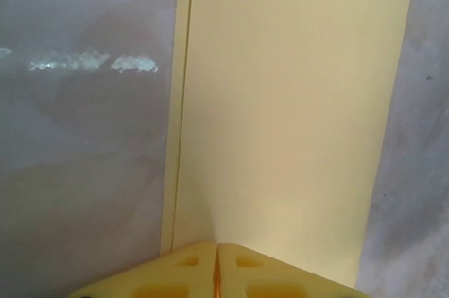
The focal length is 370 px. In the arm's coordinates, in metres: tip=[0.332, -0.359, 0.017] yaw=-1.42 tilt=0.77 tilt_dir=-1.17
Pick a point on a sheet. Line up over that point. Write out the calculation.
Sheet: at (287, 84)
Where the gripper would land: (213, 257)
Error right in the image: about 0.026 m
Error up in the image: about 0.042 m
Image right, in the arm's axes = (cos(yaw), sin(yaw)) = (cos(-1.42), sin(-1.42)) = (0.150, -0.989)
Image up, in the arm's axes = (-sin(yaw), cos(yaw)) = (0.989, 0.150)
Move = error right * image right + error up * image up = 0.026 * (0.150, -0.989) + 0.042 * (0.989, 0.150) = (0.045, -0.019) m
New position = tip + move = (0.332, -0.359) + (0.045, -0.019) = (0.377, -0.378) m
Distance to move = sqrt(0.045^2 + (-0.019)^2) = 0.049 m
Already lined up (within 0.02 m)? 0.049 >= 0.02, so no
